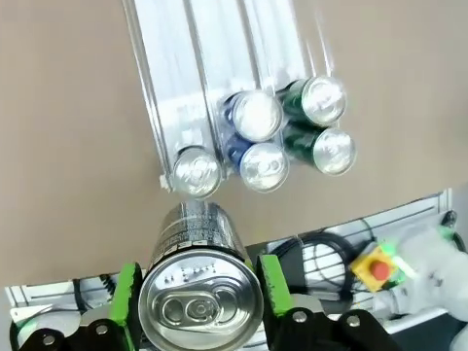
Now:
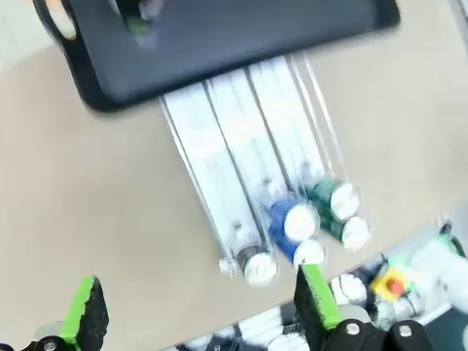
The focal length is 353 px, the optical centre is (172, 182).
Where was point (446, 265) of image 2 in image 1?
[442, 257]
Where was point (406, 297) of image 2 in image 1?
[389, 290]
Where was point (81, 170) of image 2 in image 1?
[24, 43]
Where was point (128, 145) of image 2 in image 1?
[80, 21]
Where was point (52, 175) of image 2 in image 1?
out of view
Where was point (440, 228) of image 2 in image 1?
[440, 215]
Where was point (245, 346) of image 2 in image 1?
hidden
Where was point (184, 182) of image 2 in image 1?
[133, 69]
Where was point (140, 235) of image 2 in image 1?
[73, 126]
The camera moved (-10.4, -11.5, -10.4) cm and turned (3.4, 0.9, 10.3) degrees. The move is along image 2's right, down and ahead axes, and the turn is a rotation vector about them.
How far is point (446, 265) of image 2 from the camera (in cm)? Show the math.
In image 1: (442, 257)
Lens distortion: too large to triangulate
Depth by eye ≈ 63.9 cm
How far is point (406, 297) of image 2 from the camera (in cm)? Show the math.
In image 1: (389, 290)
Lens distortion: too large to triangulate
Depth by eye ≈ 75.6 cm
